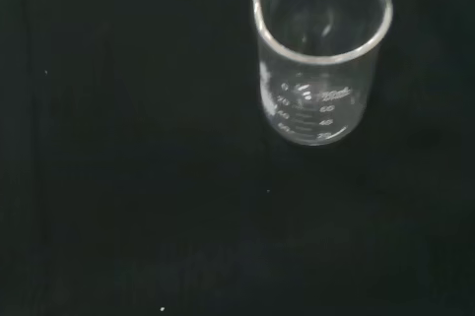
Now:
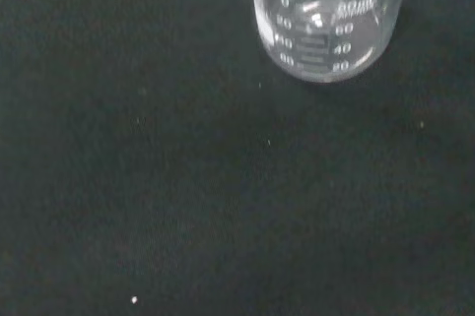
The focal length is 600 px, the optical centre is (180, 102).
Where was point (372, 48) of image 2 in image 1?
[348, 123]
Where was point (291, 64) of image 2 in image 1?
[286, 131]
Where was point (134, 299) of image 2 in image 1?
[162, 309]
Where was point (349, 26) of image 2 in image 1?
[331, 107]
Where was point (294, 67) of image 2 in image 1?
[288, 133]
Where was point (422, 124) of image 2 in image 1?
[384, 182]
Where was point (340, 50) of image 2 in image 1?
[324, 123]
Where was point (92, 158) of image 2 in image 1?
[130, 198]
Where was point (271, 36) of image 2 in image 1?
[272, 110]
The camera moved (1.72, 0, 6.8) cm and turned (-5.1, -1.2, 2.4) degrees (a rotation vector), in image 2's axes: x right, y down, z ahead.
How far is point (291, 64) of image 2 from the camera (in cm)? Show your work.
Same point in image 1: (286, 131)
Lens distortion: small
With the camera's turn undone = (286, 131) rotated by (5.1, 1.2, -2.4) degrees = (299, 73)
Disparity in y = 73 - 64 = 9 px, too small to triangulate
Depth ~ 22.2 cm
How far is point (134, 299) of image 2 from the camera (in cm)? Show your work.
Same point in image 1: (162, 309)
Lens distortion: small
With the camera's turn undone = (162, 309) rotated by (5.1, 1.2, -2.4) degrees = (182, 251)
Disparity in x = 182 - 134 = 48 px
Pixels from centre = 182 - 180 = 2 px
Depth = (focal length * move right - pixels from centre * move ahead) / disparity = (600 * 1.72 - 2 * 6.8) / 48 = (1032 - 13.6) / 48 = 1018.4 / 48 = 21.2 cm
